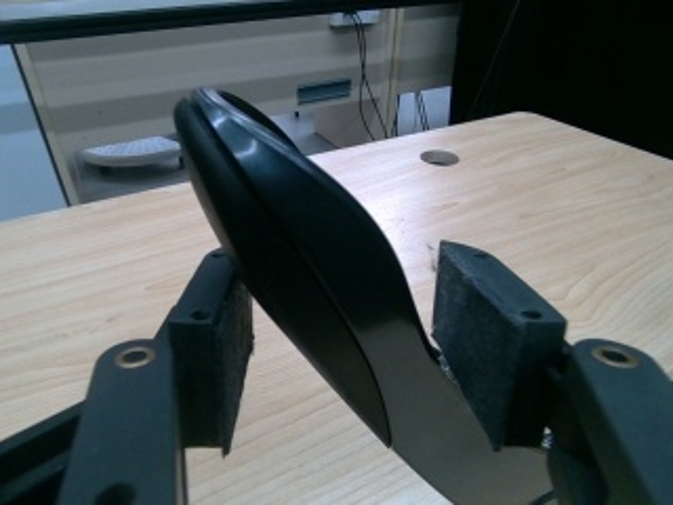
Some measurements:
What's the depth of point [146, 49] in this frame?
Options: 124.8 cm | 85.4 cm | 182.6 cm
124.8 cm
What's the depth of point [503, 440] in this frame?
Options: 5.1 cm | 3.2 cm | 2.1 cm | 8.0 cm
8.0 cm
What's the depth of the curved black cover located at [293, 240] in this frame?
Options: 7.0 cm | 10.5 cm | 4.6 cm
7.0 cm
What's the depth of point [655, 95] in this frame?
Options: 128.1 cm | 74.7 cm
128.1 cm
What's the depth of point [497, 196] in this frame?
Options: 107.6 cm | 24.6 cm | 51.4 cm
51.4 cm
